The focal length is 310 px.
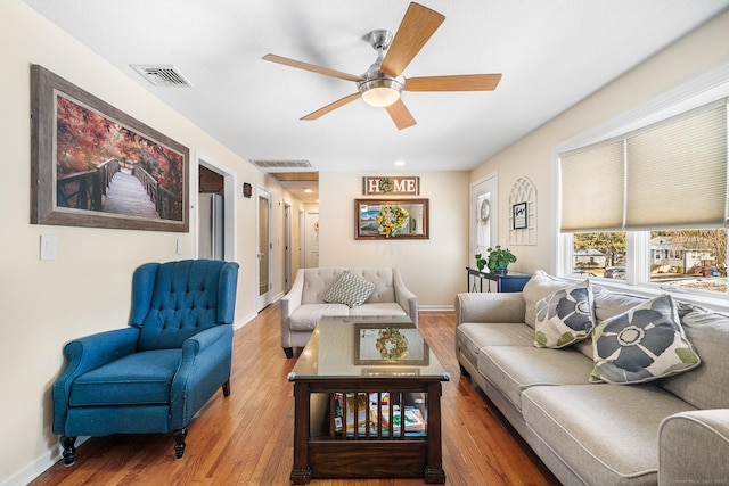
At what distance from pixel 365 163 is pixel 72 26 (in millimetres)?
3371

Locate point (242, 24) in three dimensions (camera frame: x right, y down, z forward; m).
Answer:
(-0.66, -1.19, 1.68)

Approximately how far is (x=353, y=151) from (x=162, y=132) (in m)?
2.15

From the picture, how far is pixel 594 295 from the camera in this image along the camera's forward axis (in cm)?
206

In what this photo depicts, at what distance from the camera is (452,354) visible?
10.3 feet

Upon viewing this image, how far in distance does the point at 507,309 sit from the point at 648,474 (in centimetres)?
177

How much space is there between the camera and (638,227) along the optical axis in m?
2.13

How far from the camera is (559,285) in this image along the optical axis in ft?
7.78

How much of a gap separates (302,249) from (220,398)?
20.6 feet

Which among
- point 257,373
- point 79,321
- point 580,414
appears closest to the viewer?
point 580,414

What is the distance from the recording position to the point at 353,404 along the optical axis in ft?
5.34

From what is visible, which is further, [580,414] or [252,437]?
[252,437]

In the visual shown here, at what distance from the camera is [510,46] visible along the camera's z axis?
1.87 metres

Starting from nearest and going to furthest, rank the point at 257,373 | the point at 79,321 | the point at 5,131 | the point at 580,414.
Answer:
the point at 580,414
the point at 5,131
the point at 79,321
the point at 257,373

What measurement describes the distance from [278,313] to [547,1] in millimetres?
4816

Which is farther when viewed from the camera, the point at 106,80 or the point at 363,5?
the point at 106,80

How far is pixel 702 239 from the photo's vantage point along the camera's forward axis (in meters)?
1.88

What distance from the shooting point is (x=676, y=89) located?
5.88ft

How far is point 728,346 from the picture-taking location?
1244 mm

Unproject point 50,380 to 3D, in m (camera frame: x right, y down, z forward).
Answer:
(-1.66, 0.73, 1.64)

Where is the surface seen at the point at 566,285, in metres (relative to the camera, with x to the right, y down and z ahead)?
(1.51, 0.31, 2.32)

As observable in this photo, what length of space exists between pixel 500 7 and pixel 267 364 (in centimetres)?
314
